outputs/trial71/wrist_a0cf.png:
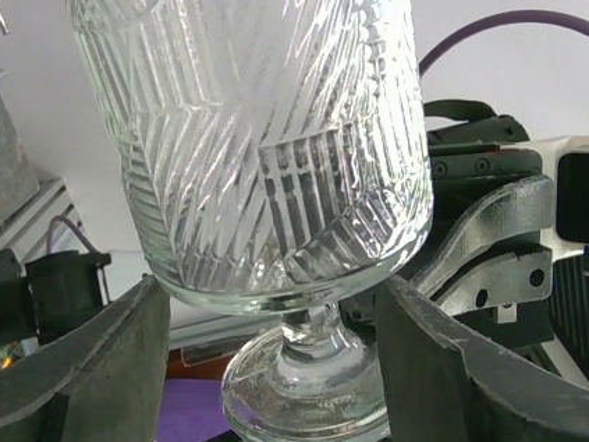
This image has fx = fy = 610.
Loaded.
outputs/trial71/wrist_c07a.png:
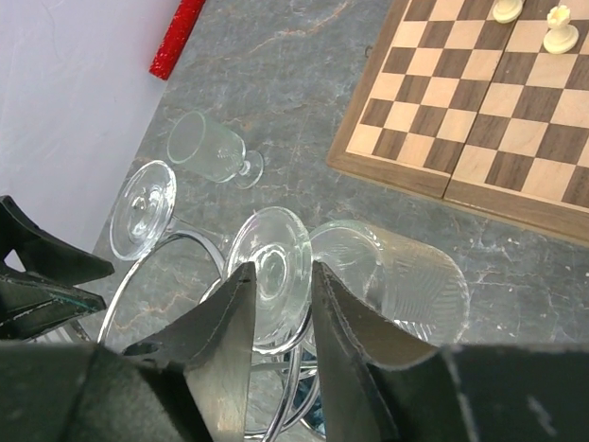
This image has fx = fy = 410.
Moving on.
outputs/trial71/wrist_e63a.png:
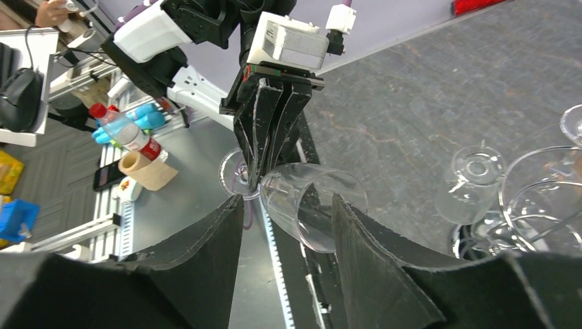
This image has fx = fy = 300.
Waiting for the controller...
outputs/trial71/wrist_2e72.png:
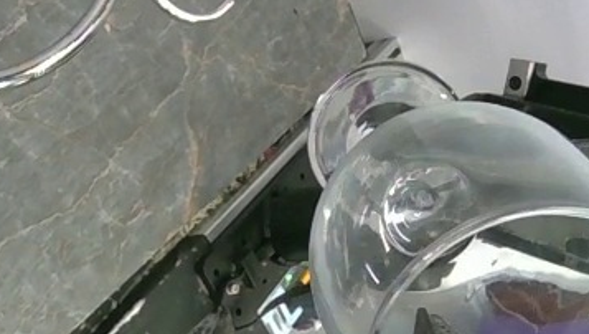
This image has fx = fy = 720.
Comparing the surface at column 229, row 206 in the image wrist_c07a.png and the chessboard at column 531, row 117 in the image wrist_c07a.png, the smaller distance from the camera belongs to the chessboard at column 531, row 117 in the image wrist_c07a.png.
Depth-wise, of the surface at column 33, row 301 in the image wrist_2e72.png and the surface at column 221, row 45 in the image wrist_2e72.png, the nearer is the surface at column 33, row 301 in the image wrist_2e72.png.
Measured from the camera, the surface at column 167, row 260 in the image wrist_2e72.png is 0.535 m away.
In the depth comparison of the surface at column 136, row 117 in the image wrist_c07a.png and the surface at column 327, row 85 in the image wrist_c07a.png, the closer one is the surface at column 327, row 85 in the image wrist_c07a.png.
